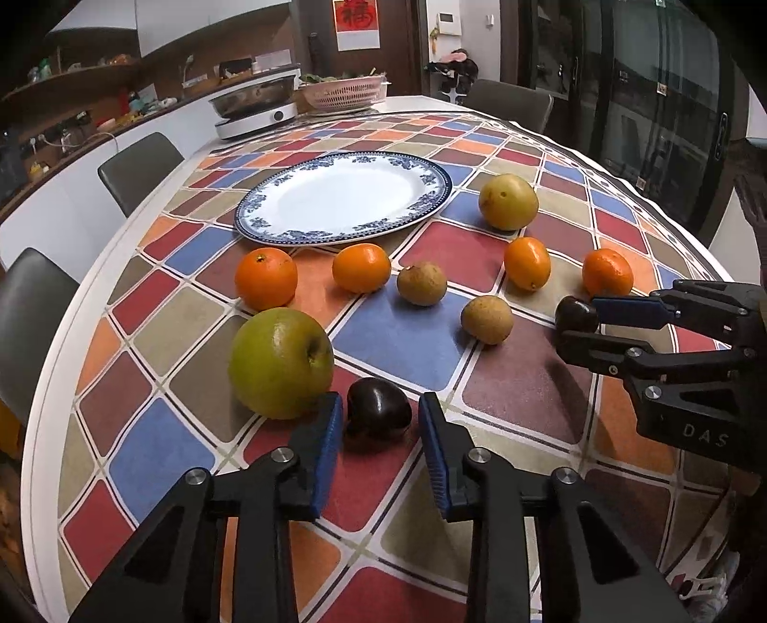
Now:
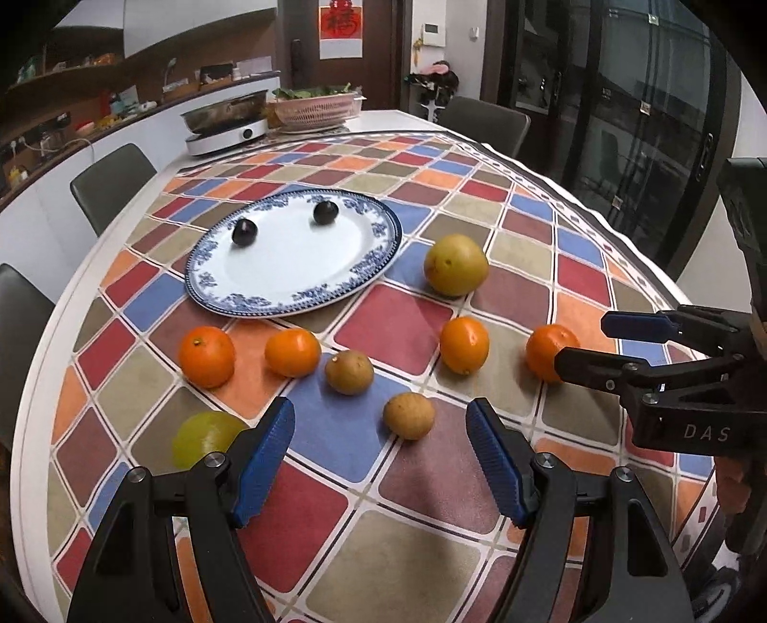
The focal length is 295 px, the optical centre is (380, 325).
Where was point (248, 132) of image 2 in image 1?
[279, 114]
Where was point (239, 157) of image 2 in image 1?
[273, 136]
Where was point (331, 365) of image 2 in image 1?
[405, 273]
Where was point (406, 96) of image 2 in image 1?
[426, 85]
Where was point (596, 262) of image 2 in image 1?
[629, 219]
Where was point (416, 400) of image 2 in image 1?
[496, 301]
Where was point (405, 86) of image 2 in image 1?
[425, 74]
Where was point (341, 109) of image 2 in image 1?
[369, 91]
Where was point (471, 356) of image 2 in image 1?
[537, 269]
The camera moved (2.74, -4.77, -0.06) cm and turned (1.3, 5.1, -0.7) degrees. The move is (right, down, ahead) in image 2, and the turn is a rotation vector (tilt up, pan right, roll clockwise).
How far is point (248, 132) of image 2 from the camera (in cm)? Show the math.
In image 1: (279, 114)
Lens distortion: too large to triangulate
Depth by eye ≈ 58.3 cm
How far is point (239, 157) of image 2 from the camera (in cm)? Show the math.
In image 1: (273, 136)
Lens distortion: too large to triangulate
Depth by eye ≈ 53.9 cm
